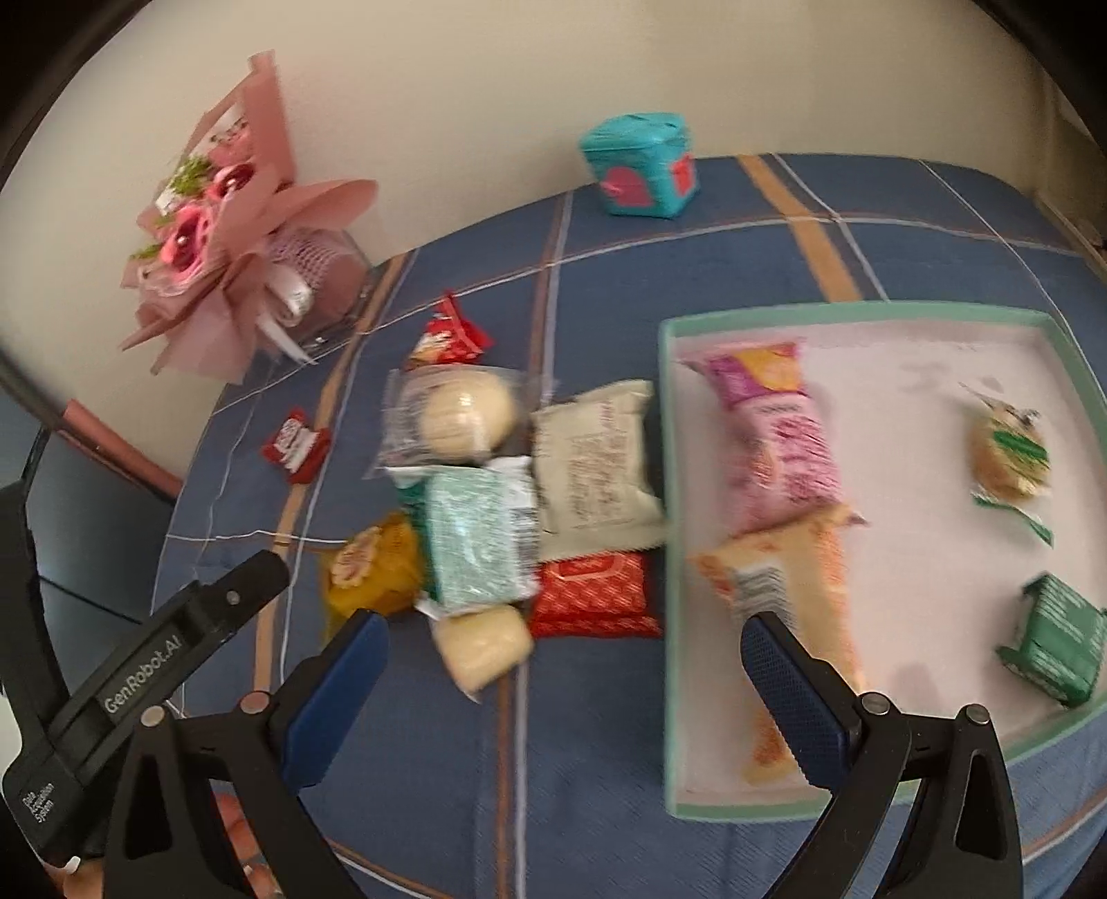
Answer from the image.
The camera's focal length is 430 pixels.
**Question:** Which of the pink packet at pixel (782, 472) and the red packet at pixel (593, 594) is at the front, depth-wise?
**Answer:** The pink packet.

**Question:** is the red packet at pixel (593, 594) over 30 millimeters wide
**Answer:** Yep.

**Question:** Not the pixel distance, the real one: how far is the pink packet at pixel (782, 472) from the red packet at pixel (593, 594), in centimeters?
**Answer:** 9.5 centimeters.

